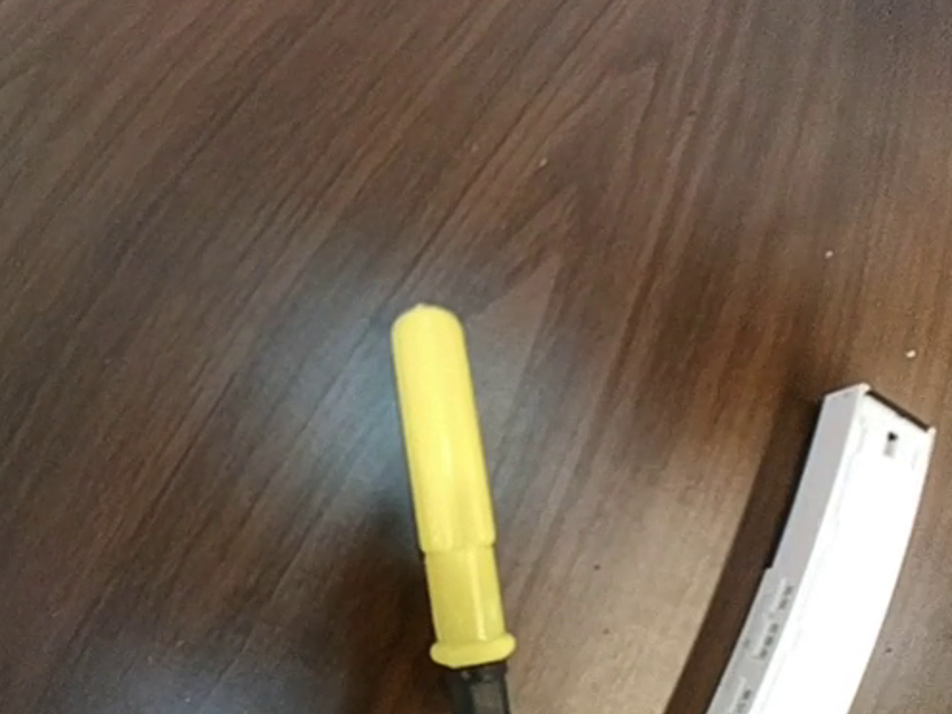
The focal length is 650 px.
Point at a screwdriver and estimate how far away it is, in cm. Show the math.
Location: (452, 503)
Opposite edges: (428, 588), (498, 580)
Apparent size = sqrt((498 - 428)^2 + (588 - 580)^2) = 70 px
True size ≈ 1.6 cm
Depth = focal length * true size / apparent size = 650 * 1.6 / 70 = 14.9 cm
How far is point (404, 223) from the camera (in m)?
0.165
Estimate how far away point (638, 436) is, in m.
0.159
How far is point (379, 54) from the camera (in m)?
0.174
